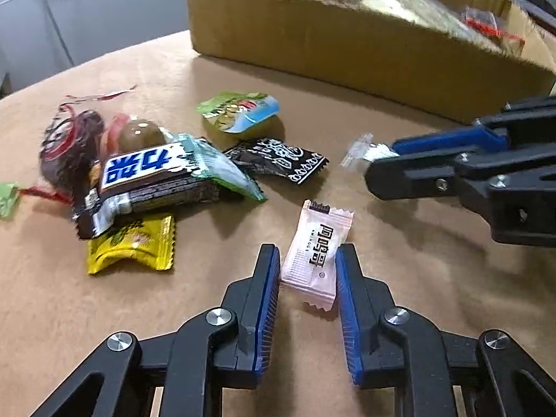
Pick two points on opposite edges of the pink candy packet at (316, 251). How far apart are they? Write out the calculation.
True size: about 3.9 cm
Edge pixels: (303, 300), (329, 206)
Size in pixels = sqrt((329 - 303)^2 + (300 - 206)^2) = 98 px
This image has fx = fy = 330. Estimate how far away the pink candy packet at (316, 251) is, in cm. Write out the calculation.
Distance from the camera = focal length * true size / size in pixels = 330 * 3.9 / 98 = 13.1 cm
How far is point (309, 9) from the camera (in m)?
0.170
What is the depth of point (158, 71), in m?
0.214
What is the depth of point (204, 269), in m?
0.130
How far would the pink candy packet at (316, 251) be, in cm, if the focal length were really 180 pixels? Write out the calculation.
Distance from the camera = focal length * true size / size in pixels = 180 * 3.9 / 98 = 7.2 cm
